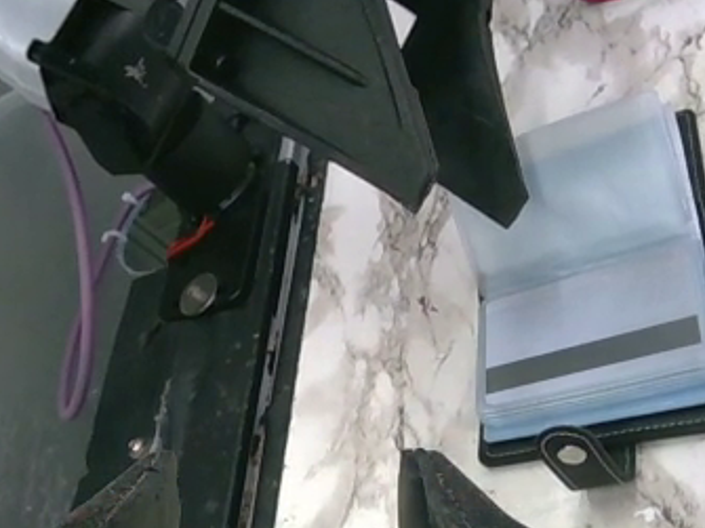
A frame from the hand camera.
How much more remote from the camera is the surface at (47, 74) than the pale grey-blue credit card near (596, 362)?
Depth-wise, the surface at (47, 74) exceeds the pale grey-blue credit card near (596, 362) by 12.6 cm.
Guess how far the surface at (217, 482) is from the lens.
The surface at (217, 482) appears at a camera distance of 42.3 cm.
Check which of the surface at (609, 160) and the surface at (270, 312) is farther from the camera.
Of the two, the surface at (609, 160) and the surface at (270, 312), the farther is the surface at (270, 312).
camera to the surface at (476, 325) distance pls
Along the camera's viewing axis, the surface at (476, 325) is 38.6 cm out.
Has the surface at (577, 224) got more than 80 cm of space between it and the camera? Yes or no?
no
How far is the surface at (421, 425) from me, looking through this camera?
The camera is separated from the surface at (421, 425) by 37.1 cm.
